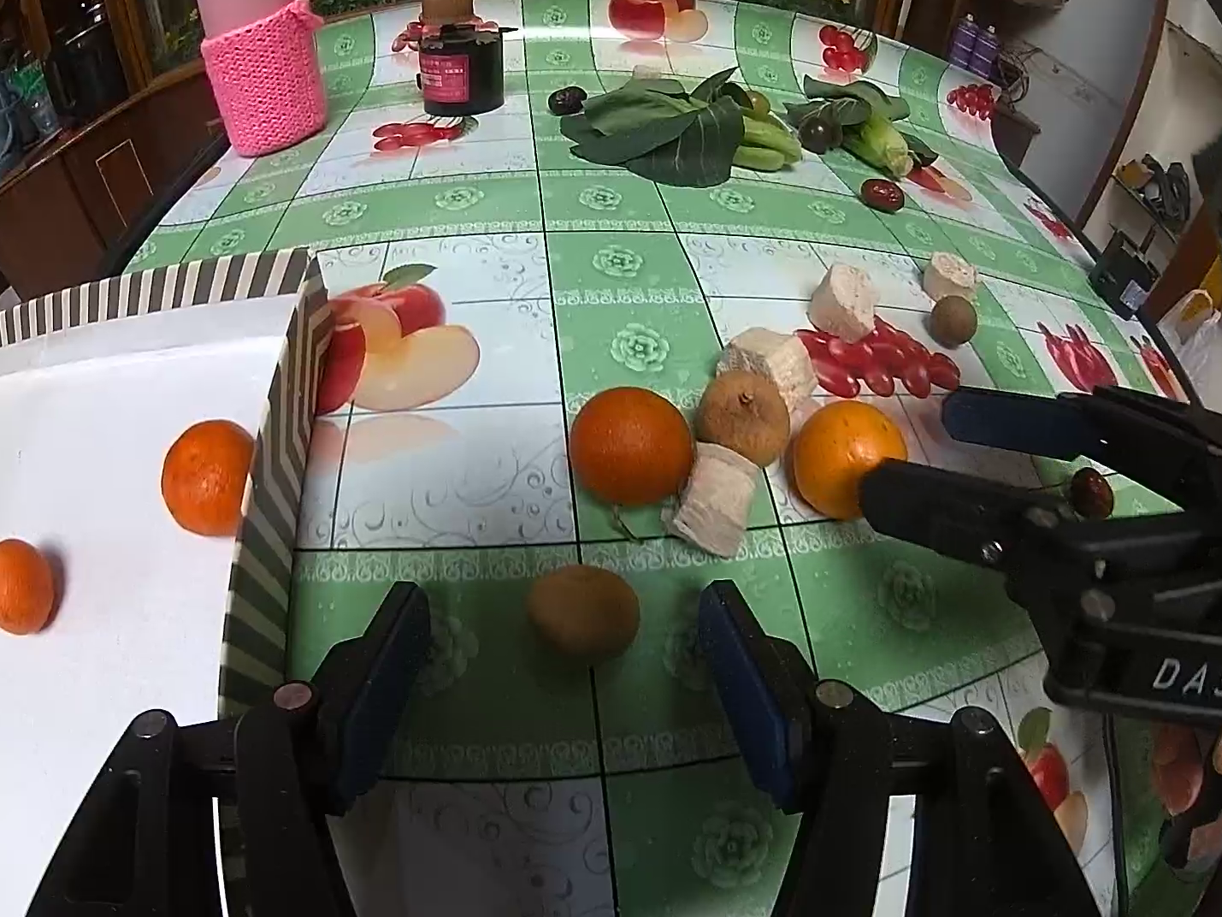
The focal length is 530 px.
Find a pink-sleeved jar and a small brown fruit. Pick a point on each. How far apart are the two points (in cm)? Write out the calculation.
Pink-sleeved jar: pixel (263, 64), depth ~ 22.4 cm
Small brown fruit: pixel (582, 612), depth ~ 10.8 cm
Gap in the image plane ~ 33.8 cm
Depth gap = 22.4 - 10.8 = 11.6 cm
Straight-line distance = sqrt(gap in the image plane**2 + depth gap**2) = sqrt(33.8**2 + 11.6**2) = 35.7 cm
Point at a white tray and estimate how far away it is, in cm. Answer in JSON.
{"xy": [272, 440], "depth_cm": 11.5}
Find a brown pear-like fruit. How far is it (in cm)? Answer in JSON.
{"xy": [742, 415], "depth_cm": 13.4}
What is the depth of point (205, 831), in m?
0.053
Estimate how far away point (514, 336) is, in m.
0.177
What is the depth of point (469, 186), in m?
0.235
